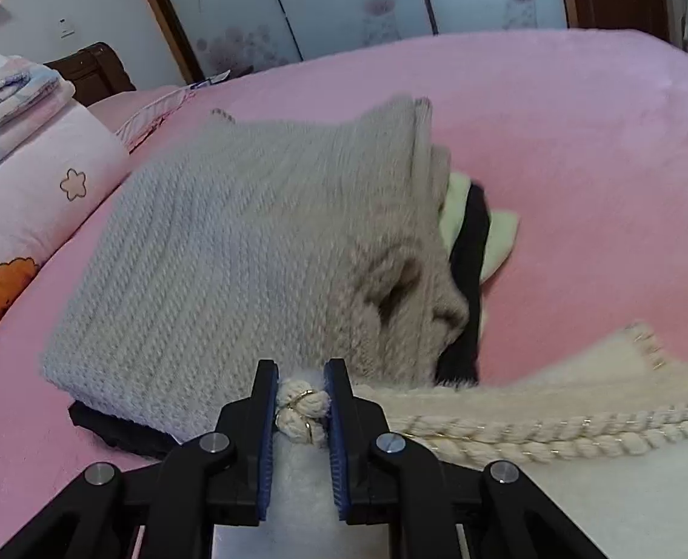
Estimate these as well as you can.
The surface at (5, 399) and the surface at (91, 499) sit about 0.402 m from each other.
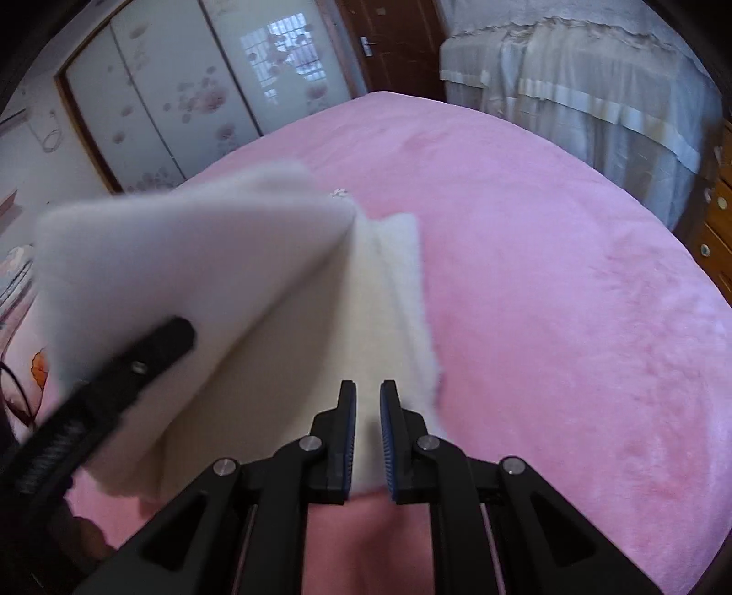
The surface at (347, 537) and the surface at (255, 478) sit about 0.093 m from each other.
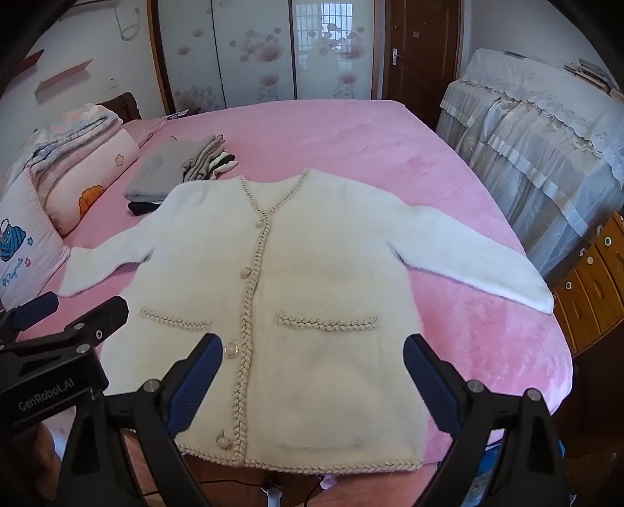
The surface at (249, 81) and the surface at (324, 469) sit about 2.543 m from each other.
